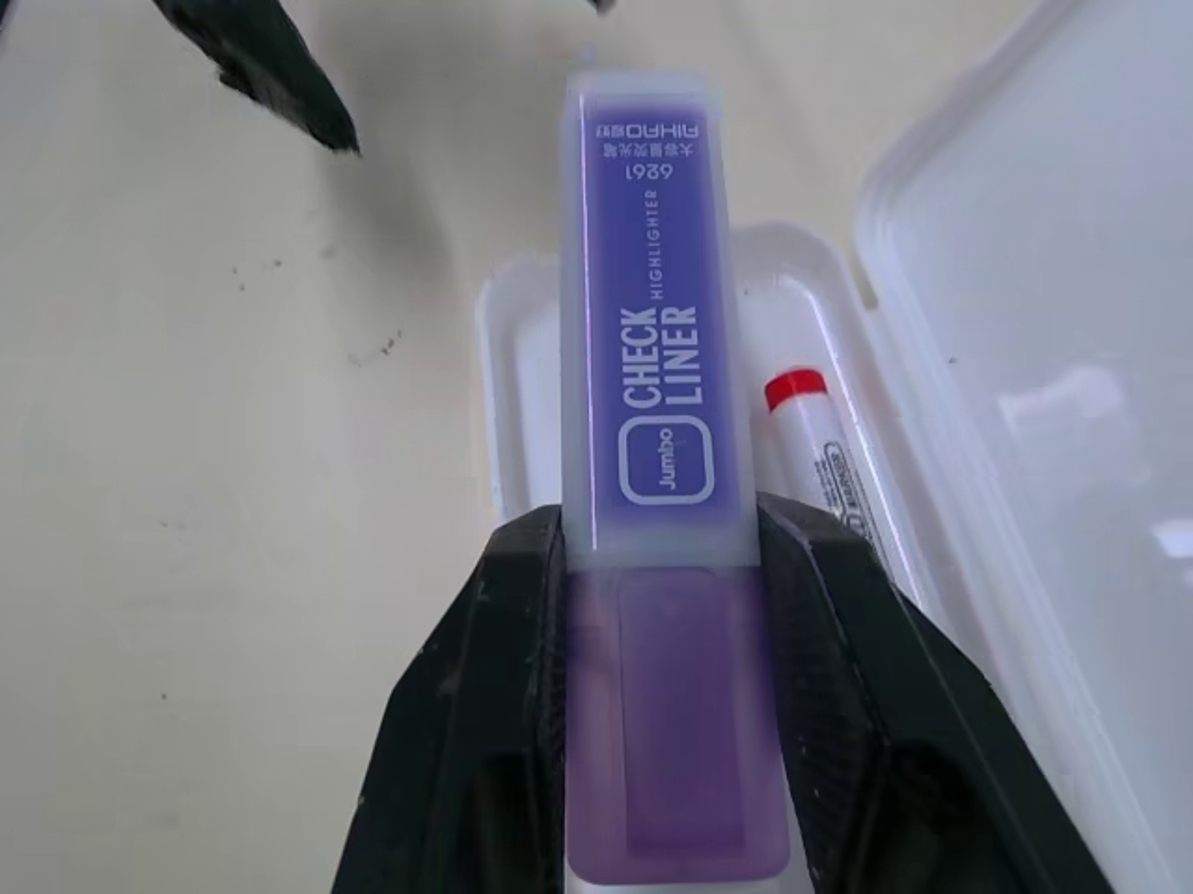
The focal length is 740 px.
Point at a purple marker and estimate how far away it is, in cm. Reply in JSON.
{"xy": [677, 786], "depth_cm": 8.3}
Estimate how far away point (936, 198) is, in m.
0.161
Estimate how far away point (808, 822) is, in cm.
7.2
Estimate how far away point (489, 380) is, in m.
0.180
